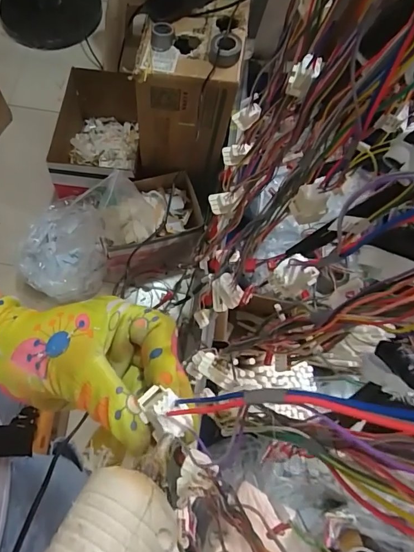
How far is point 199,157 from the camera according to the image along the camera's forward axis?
3.266ft

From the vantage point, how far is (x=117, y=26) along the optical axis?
3.776ft

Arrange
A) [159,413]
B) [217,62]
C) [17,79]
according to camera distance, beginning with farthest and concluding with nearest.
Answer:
[17,79], [217,62], [159,413]

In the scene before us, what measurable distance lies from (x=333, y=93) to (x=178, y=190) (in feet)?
2.733

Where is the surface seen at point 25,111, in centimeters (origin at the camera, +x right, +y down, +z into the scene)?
(-67.1, -61.0, 128.4)

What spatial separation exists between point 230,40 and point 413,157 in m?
0.608

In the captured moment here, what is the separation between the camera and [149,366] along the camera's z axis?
22.2 cm

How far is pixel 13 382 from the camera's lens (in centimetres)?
22.1

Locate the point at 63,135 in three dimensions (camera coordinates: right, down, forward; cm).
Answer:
(-48.0, -46.8, 118.1)

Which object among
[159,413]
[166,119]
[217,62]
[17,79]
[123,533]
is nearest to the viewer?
[123,533]

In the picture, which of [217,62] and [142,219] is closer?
[217,62]

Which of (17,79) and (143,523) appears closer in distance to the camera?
(143,523)

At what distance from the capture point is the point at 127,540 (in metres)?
0.146

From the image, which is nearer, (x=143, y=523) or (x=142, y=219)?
(x=143, y=523)

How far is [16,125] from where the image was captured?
4.239 ft

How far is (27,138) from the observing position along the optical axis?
4.288 feet

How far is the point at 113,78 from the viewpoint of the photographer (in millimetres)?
1121

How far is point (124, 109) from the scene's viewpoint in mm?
1246

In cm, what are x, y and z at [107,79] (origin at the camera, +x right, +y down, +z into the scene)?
(-31.6, -61.9, 112.3)

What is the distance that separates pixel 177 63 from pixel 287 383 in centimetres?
67.6

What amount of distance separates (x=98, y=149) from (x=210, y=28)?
0.564 meters

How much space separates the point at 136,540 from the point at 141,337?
0.104 meters

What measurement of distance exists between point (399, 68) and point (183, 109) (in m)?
0.623
